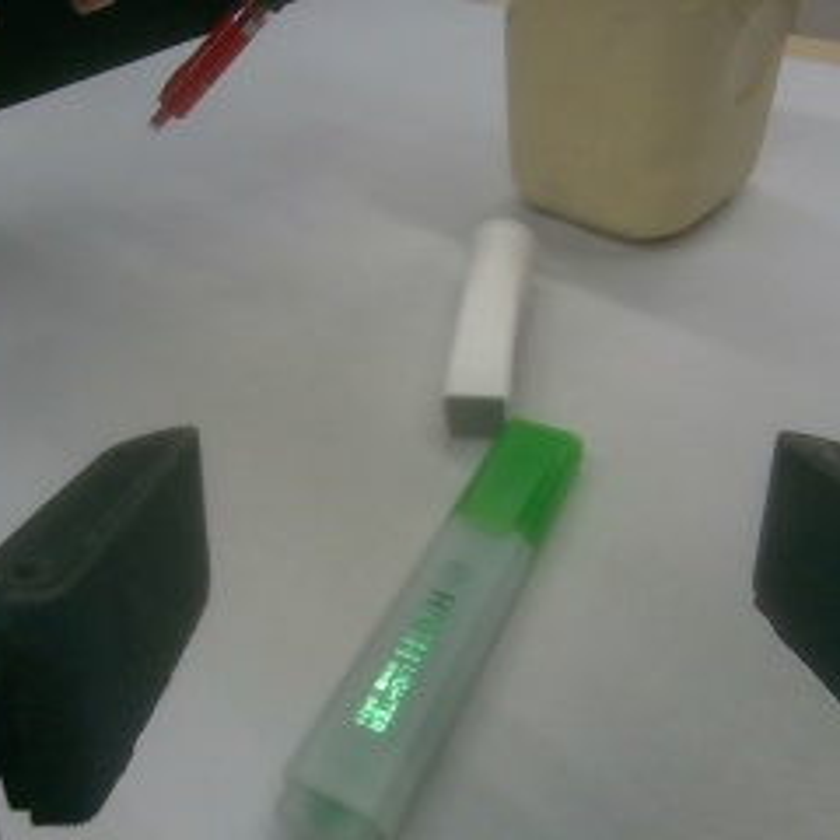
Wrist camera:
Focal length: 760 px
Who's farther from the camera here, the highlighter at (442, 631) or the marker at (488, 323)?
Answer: The marker
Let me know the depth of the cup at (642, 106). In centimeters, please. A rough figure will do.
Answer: Roughly 26 cm
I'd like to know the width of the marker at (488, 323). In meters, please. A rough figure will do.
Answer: Roughly 0.02 m
